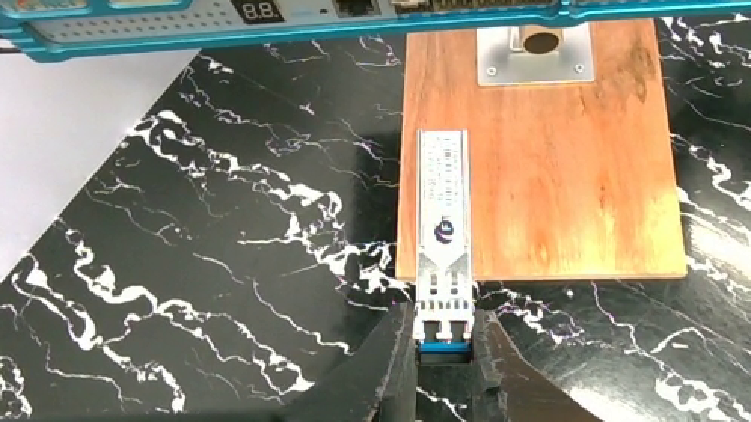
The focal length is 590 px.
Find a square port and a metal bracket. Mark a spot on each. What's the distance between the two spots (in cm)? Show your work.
Square port: pixel (350, 3), depth ≈ 21.3 cm
Metal bracket: pixel (504, 64), depth ≈ 50.9 cm
Gap across the image ≈ 10.9 cm
Depth gap = 50.9 - 21.3 = 29.6 cm
Total distance = sqrt(gap across the image^2 + depth gap^2) = sqrt(10.9^2 + 29.6^2) = 31.5 cm
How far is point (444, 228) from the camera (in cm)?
14.4
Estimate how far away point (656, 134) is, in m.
0.482
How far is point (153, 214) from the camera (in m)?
0.503
